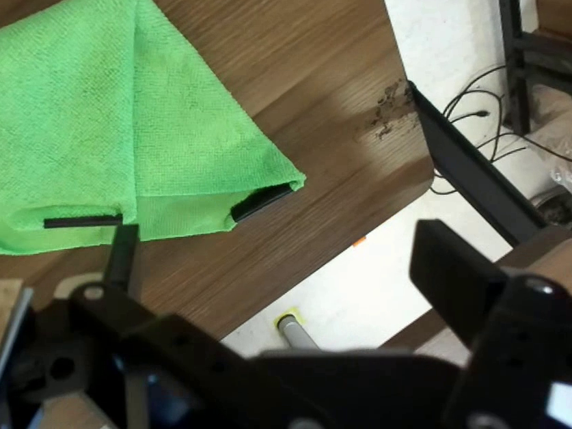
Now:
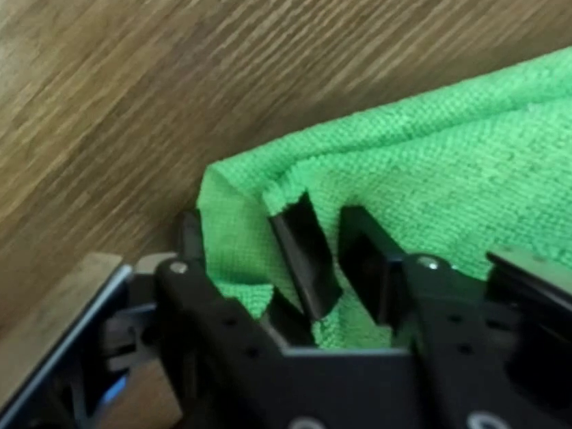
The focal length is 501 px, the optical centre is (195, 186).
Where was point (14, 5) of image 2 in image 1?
out of view
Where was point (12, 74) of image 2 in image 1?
out of view
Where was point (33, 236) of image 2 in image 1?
out of view
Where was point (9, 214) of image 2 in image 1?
out of view
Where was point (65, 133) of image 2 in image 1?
out of view
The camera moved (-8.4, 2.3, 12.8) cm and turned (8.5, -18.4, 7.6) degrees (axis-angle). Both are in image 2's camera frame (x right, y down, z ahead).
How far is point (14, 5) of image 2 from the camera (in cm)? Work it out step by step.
Same point in image 1: out of view, so can't triangulate
Depth by eye ≈ 15.0 cm
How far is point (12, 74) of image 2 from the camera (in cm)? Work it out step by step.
Same point in image 1: out of view, so can't triangulate
Depth by eye ≈ 15.6 cm
